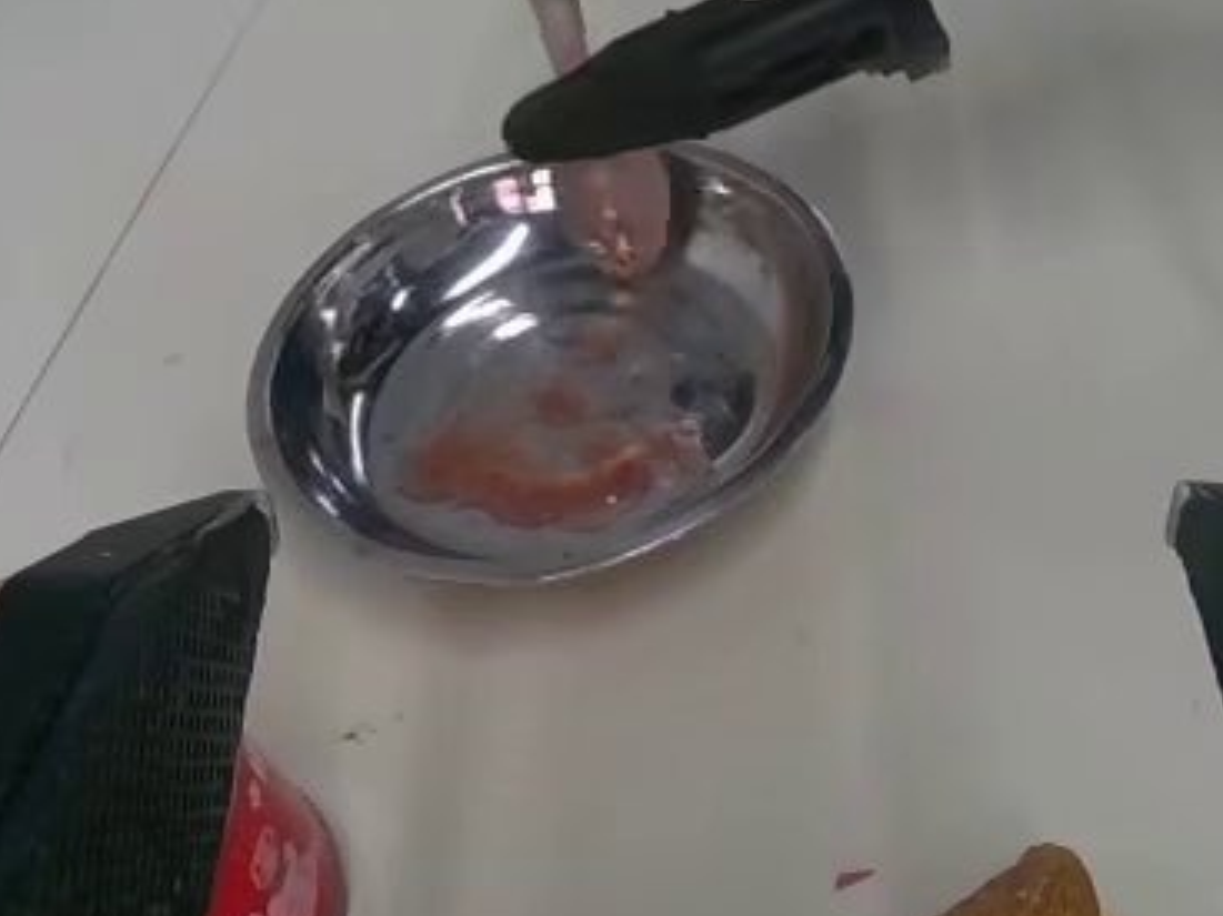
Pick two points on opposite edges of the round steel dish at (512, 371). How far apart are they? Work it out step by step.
Actual span ≈ 13.7 cm
Edge pixels: (252, 390), (847, 347)
Span in the image = √((847 - 252)² + (390 - 347)²) = 597 px
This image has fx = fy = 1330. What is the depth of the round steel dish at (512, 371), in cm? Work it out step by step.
Depth = focal length · actual span / span in the image = 1330 · 13.7 / 597 = 30.5 cm
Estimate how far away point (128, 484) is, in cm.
33.4
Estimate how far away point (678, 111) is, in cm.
25.3
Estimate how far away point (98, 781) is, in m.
0.069
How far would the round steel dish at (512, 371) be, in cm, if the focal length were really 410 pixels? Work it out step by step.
Depth = focal length · actual span / span in the image = 410 · 13.7 / 597 = 9.4 cm
